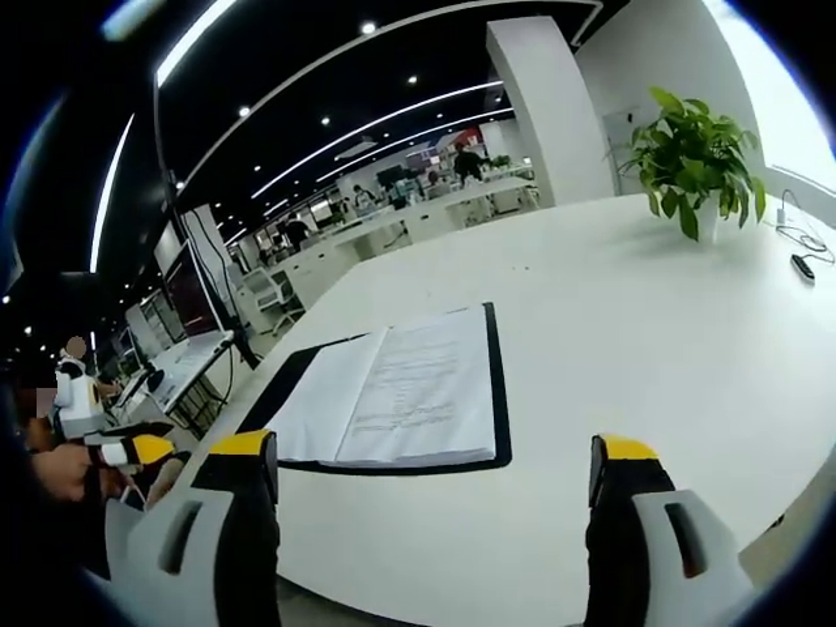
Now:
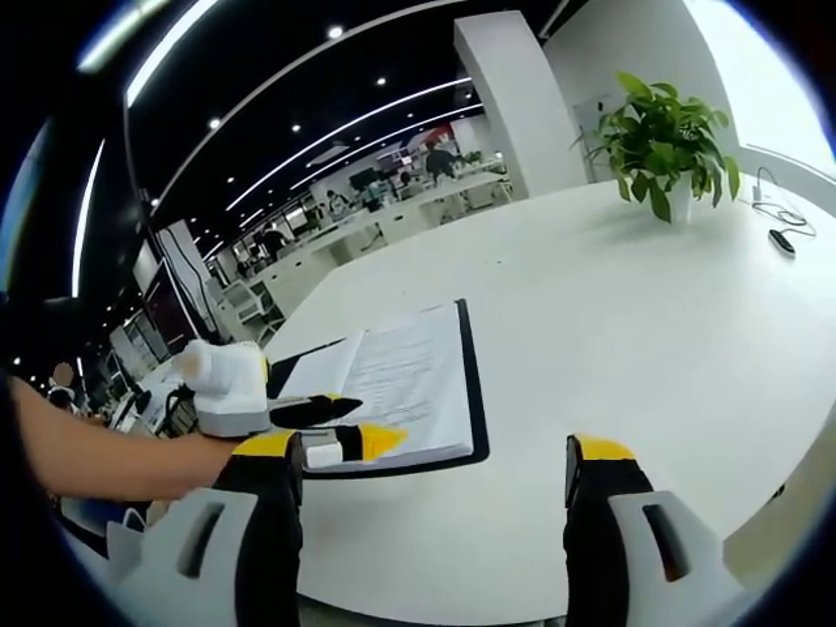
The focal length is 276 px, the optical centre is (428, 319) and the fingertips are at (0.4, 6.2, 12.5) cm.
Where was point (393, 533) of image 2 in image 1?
[407, 534]
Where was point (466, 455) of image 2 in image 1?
[489, 459]
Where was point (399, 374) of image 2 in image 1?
[422, 374]
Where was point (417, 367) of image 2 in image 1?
[441, 368]
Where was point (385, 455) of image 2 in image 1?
[406, 454]
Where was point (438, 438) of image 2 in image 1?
[461, 441]
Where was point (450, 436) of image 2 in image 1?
[473, 440]
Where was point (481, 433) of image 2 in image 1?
[504, 438]
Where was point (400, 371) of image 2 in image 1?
[423, 371]
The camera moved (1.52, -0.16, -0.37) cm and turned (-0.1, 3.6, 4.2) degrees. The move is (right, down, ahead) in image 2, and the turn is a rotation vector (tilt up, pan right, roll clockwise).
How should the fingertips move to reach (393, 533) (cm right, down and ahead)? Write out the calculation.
In image 1: (407, 534)
Lens distortion: too large to triangulate
Estimated depth ≈ 19.4 cm
Right of the camera ≈ -3.2 cm
Down from the camera ≈ 19.5 cm
Offset = (right, down, depth) − fingertips = (-3.2, 19.5, 19.4) − (0.4, 6.2, 12.5) = (-3.6, 13.3, 6.9) cm
If I closed now, would that point be between the fingertips? no
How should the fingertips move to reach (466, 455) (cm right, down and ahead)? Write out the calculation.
In image 1: (489, 459)
Lens distortion: too large to triangulate
Estimated depth ≈ 24.2 cm
Right of the camera ≈ 3.7 cm
Down from the camera ≈ 13.1 cm
Offset = (right, down, depth) − fingertips = (3.7, 13.1, 24.2) − (0.4, 6.2, 12.5) = (3.3, 6.9, 11.7) cm
If I closed now, would that point be between the fingertips? no
